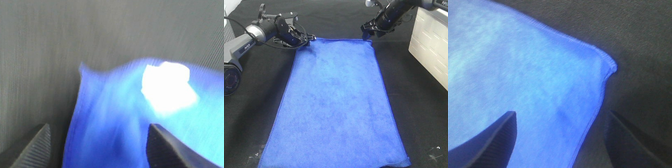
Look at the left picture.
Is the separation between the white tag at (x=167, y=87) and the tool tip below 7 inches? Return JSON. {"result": true}
